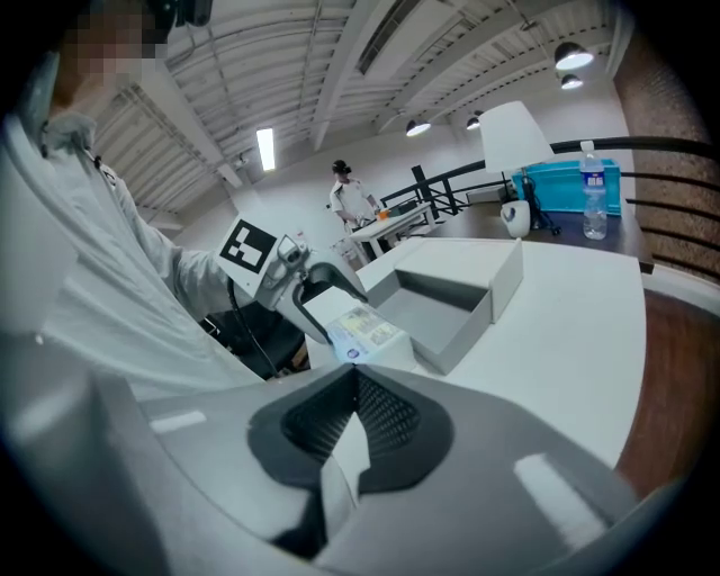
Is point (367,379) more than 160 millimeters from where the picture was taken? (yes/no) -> No
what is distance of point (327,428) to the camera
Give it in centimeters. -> I'd estimate 7.6 centimeters.
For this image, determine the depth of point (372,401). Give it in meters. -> I'd say 0.083 meters.
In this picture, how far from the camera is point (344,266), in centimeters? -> Looks like 24.6 centimeters.
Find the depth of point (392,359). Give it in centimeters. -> Estimated at 20.6 centimeters.
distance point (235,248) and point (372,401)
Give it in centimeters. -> Estimated: 20.3 centimeters.
